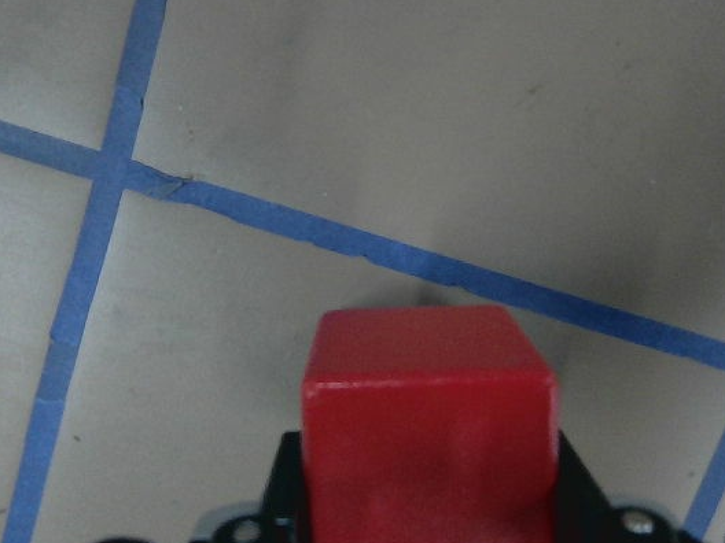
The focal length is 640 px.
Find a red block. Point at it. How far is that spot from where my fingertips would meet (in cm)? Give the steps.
Where the fingertips would meet: pixel (420, 464), depth ≈ 16.0 cm
Red block: pixel (430, 402), depth ≈ 12.3 cm
Ahead = object depth − fingertip depth = 12.3 − 16.0 = -3.7 cm
Right of the fingertips ≈ -0.1 cm
Down from the fingertips ≈ -2.5 cm
Distance = √(ahead² + right² + down²) = √((-3.7)² + (-0.1)² + (-2.5)²) = 4.5 cm
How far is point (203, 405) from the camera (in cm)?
22.3
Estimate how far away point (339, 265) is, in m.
0.22
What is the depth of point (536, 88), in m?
0.21
